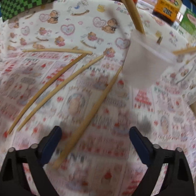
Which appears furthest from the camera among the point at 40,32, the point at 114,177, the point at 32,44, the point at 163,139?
the point at 32,44

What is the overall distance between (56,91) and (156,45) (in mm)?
172

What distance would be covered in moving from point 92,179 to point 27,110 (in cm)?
14.3

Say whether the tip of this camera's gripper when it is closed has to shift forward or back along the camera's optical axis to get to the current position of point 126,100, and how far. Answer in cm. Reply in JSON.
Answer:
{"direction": "forward", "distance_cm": 3.1}

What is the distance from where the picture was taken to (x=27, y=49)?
0.200 metres

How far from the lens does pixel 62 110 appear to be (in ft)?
0.427

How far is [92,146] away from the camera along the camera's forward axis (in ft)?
0.361

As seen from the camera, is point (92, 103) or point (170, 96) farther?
point (170, 96)

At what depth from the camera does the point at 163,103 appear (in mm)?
173

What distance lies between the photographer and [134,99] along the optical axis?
0.162 metres

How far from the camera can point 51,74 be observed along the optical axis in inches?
6.46

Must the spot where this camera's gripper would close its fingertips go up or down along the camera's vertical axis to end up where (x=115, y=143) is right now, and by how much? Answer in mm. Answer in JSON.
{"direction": "down", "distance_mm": 22}

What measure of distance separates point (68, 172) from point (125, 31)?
0.266 meters

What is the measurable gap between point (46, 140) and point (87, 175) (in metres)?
0.072

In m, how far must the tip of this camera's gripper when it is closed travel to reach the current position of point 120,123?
0.037

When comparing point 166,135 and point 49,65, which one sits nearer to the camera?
point 166,135

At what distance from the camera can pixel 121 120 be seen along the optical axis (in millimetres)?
137

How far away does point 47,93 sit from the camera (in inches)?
5.54

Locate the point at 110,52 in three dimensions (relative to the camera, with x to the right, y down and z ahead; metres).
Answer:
(0.031, -0.114, 0.208)

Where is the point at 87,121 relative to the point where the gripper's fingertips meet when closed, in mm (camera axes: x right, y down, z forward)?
(-12, -8, 0)

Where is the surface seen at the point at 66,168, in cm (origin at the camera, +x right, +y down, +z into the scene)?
(-4.0, 9.0, 8.8)

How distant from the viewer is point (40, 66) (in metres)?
0.173

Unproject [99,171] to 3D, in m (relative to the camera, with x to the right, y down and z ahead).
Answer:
(0.002, 0.096, 0.093)

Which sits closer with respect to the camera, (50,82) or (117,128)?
(117,128)

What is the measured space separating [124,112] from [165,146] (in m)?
0.109

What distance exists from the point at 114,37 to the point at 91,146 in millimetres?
213

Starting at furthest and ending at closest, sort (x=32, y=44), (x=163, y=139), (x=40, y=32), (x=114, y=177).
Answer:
(x=32, y=44) → (x=40, y=32) → (x=163, y=139) → (x=114, y=177)
